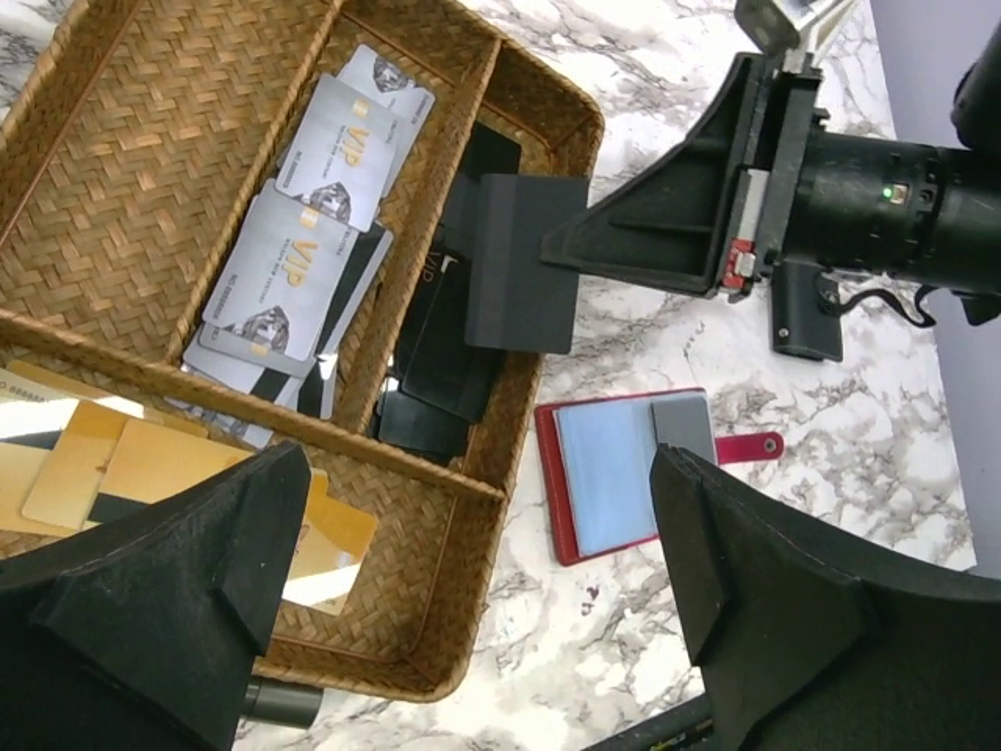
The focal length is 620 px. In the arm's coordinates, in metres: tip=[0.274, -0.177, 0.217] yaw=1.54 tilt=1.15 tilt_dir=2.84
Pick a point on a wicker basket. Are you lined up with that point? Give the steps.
Wicker basket: at (150, 121)
Going straight down, the gripper lands at: (296, 485)
Error right in the picture: about -0.086 m
Error up in the picture: about 0.179 m
Picture right, in the arm's axes = (cos(yaw), sin(yaw)) = (cos(1.54), sin(1.54)) = (0.031, 1.000)
Picture up, in the arm's axes = (-sin(yaw), cos(yaw)) = (-1.000, 0.031)
Move = error right * picture right + error up * picture up = -0.086 * (0.031, 1.000) + 0.179 * (-1.000, 0.031) = (-0.182, -0.080) m
Target = tip + move = (0.274, -0.177) + (-0.182, -0.080) = (0.092, -0.257) m
Length of the move = sqrt((-0.182)^2 + (-0.080)^2) = 0.199 m
Lined up (within 0.02 m)? 0.199 >= 0.02, so no
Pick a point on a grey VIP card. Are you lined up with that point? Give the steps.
Grey VIP card: at (341, 152)
Going straight down, the gripper lands at: (296, 485)
Error right in the picture: about 0.009 m
Error up in the picture: about 0.186 m
Picture right, in the arm's axes = (cos(yaw), sin(yaw)) = (cos(1.54), sin(1.54)) = (0.031, 1.000)
Picture up, in the arm's axes = (-sin(yaw), cos(yaw)) = (-1.000, 0.031)
Move = error right * picture right + error up * picture up = 0.009 * (0.031, 1.000) + 0.186 * (-1.000, 0.031) = (-0.186, 0.015) m
Target = tip + move = (0.274, -0.177) + (-0.186, 0.015) = (0.088, -0.162) m
Length of the move = sqrt((-0.186)^2 + 0.015^2) = 0.187 m
Lined up (within 0.02 m)? 0.187 >= 0.02, so no
